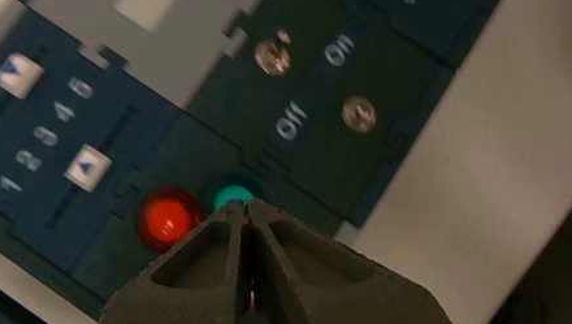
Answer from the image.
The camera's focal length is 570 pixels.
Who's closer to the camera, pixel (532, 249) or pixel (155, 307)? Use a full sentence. Between pixel (532, 249) and pixel (155, 307), the one closer to the camera is pixel (155, 307).
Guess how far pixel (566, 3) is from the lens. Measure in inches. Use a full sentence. The camera sees pixel (566, 3) at a depth of 16.4 inches.
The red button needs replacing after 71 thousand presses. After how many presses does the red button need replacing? The red button needs replacing after 71 thousand presses.
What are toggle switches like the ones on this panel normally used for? They are normally used to turn a circuit or device on and off.
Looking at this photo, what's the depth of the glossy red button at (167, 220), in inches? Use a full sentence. The glossy red button at (167, 220) lies at roughly 10.7 inches from the camera.
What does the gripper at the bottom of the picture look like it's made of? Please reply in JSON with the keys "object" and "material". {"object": "gripper", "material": "dark plastic or rubber"}
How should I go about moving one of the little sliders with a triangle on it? Push it gently along its slot without pressing down hard or forcing it sideways.
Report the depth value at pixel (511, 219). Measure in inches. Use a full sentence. Relative to the camera, pixel (511, 219) sits at a depth of 15.8 inches.
